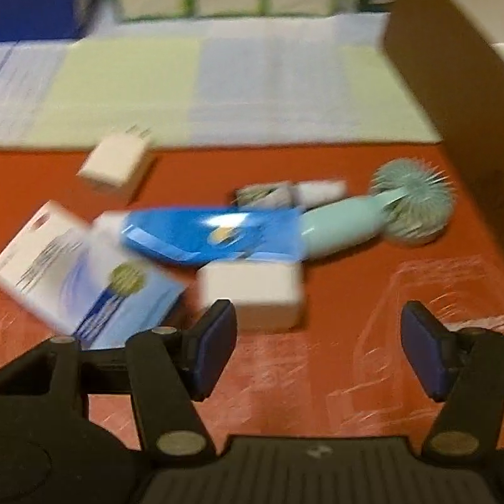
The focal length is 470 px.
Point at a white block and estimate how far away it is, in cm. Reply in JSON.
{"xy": [251, 291], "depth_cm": 25.5}
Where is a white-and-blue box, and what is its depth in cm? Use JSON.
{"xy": [81, 278], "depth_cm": 24.6}
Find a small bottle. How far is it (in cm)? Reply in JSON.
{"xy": [289, 192], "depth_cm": 33.3}
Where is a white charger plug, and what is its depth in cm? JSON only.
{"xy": [116, 163], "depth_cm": 32.1}
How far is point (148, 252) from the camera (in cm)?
28.6
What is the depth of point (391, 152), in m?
0.404
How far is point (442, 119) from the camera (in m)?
0.405
